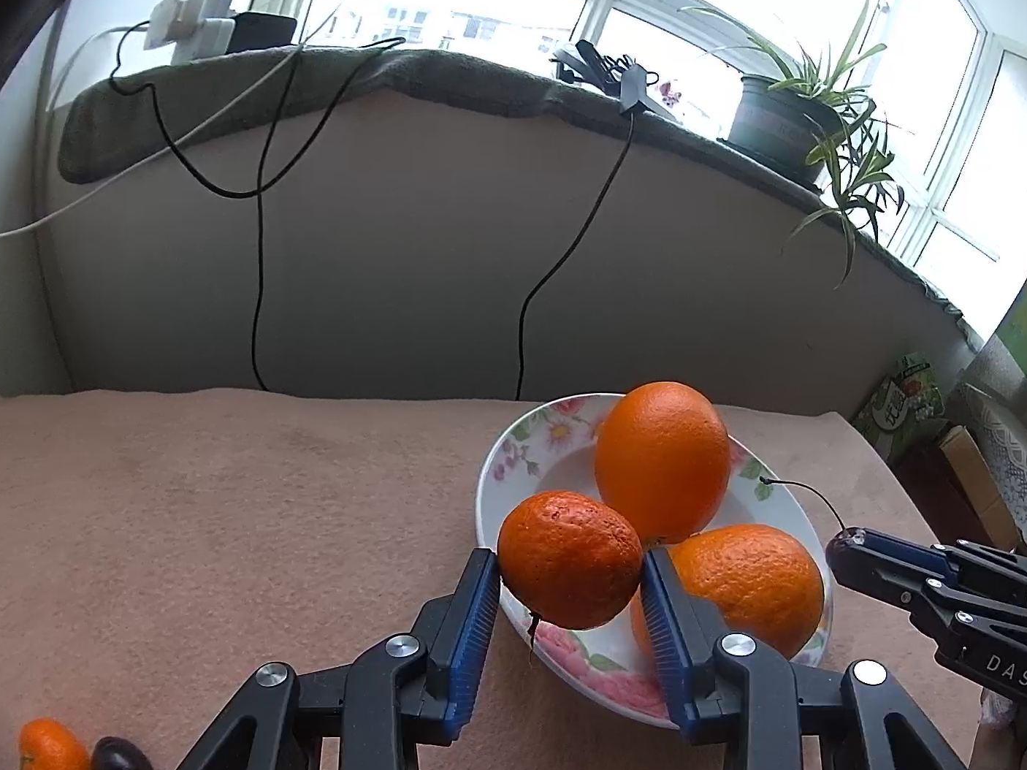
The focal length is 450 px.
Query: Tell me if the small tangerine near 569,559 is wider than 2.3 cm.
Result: yep
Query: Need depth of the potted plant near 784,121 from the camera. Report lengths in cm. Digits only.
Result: 36.7
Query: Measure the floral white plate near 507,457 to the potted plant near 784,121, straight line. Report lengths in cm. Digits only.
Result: 49.1
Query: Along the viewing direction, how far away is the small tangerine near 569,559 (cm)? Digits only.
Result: 10.0
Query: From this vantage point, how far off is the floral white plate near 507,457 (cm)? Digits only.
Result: 19.6
